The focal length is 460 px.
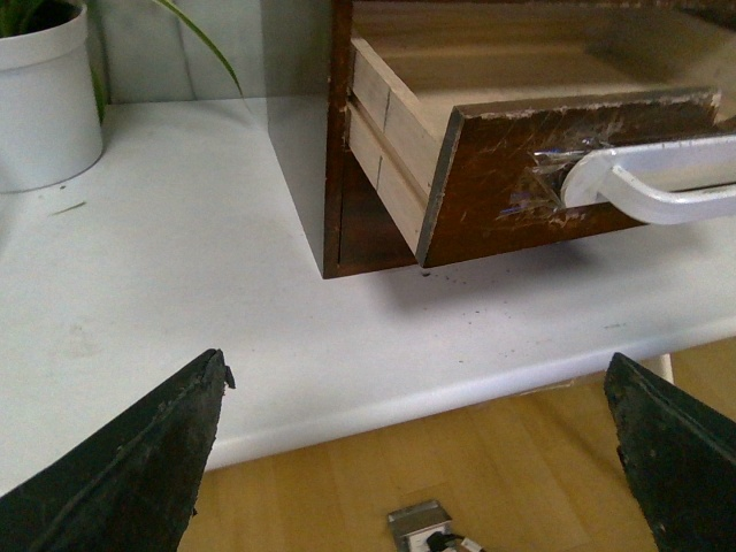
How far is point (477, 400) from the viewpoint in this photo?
12.04 inches

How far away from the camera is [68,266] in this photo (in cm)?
34.6

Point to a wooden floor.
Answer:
(483, 447)

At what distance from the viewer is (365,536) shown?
2.780ft

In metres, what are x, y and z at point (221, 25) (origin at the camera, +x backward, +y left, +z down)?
(-0.497, 0.160, -0.280)

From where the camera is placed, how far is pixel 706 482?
72 millimetres

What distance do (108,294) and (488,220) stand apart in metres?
0.275

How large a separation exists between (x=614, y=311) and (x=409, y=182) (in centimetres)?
24.1

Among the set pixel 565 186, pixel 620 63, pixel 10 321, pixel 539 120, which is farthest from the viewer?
pixel 620 63

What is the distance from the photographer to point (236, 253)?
14.52 inches

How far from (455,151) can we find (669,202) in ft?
0.304

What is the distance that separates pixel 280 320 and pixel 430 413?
12.1 centimetres

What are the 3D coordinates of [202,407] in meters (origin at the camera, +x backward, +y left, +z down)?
(-0.088, 0.032, 0.024)

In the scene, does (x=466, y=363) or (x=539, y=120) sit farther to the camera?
(x=466, y=363)

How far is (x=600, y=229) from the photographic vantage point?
23.0 centimetres

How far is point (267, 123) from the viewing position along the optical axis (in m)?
0.531

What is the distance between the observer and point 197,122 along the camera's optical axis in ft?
1.700

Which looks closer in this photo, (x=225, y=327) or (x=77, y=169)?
(x=225, y=327)
